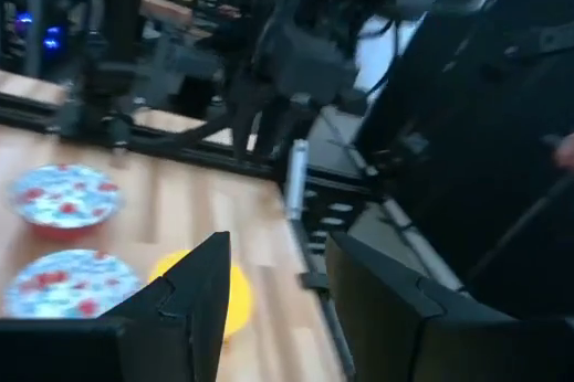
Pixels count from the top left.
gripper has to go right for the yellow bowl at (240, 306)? no
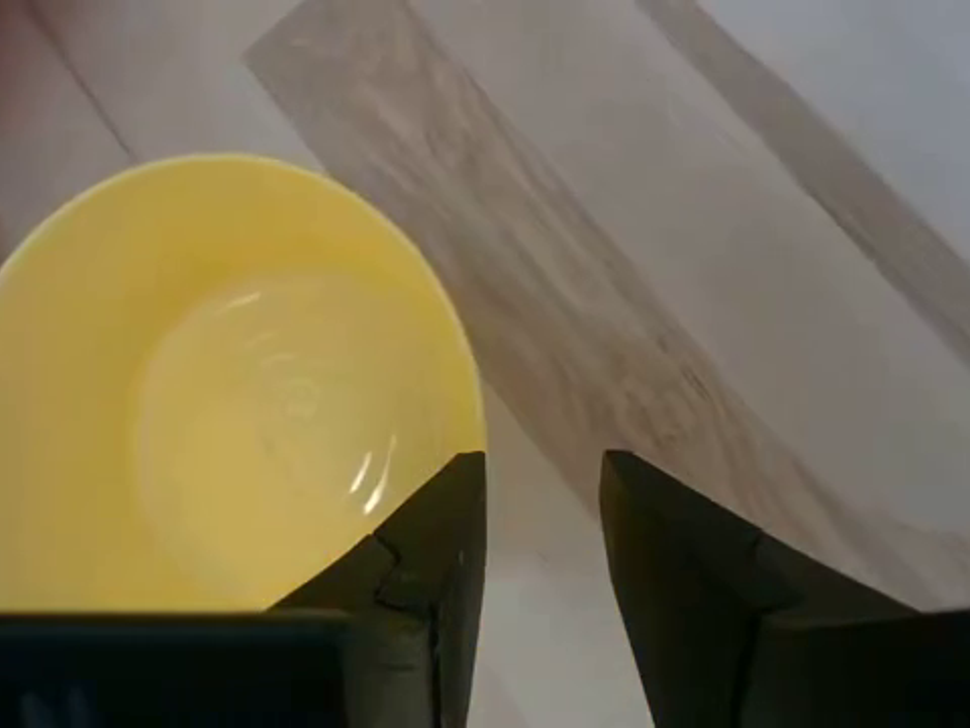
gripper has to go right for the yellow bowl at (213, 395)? no
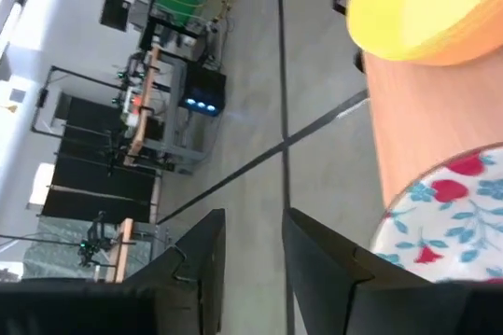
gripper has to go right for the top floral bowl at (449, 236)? yes
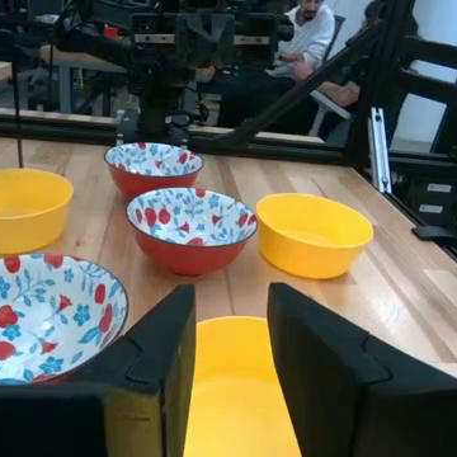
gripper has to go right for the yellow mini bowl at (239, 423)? yes
